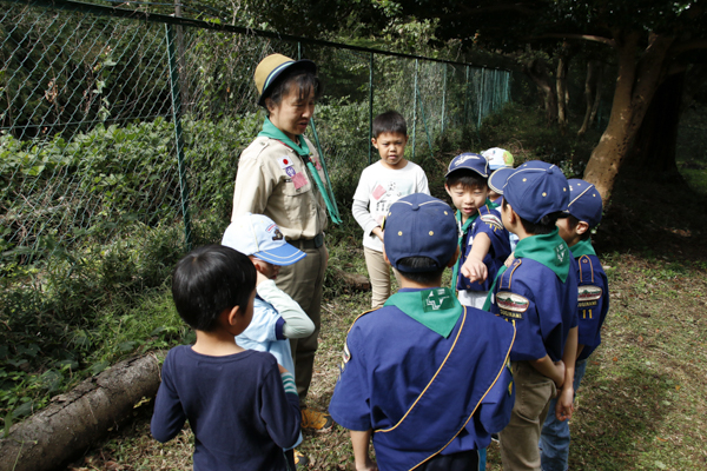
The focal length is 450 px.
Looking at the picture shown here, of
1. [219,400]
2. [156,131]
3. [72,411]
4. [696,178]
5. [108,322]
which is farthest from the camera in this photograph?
[696,178]

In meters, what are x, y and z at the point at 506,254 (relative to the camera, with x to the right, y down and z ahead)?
(0.80, 0.10, 2.37)

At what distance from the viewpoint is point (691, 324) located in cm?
447

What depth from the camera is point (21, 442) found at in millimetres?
2148

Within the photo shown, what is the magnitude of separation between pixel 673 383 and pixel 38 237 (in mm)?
4637

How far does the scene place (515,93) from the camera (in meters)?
27.1

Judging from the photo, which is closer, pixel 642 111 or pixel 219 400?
pixel 219 400

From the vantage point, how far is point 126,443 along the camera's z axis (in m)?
2.51

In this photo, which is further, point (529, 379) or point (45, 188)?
point (45, 188)

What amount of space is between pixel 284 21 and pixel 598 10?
4.01 metres

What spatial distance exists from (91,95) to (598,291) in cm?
365

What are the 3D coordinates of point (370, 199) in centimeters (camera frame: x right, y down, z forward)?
(12, -26, 324)

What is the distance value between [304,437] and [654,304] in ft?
13.8

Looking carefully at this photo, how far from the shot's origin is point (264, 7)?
20.4ft

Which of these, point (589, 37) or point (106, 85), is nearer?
point (106, 85)

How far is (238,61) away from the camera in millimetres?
4242

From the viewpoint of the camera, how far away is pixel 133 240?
353 cm

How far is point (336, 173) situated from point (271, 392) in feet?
16.2

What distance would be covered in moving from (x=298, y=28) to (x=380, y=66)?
9.13 feet

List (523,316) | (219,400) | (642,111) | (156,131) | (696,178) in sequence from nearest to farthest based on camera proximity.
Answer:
(219,400), (523,316), (156,131), (642,111), (696,178)

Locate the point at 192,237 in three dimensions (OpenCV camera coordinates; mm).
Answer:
(-1369, 15, 3857)

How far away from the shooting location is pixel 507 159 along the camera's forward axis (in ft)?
9.05

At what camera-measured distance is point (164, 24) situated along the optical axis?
3.45 m
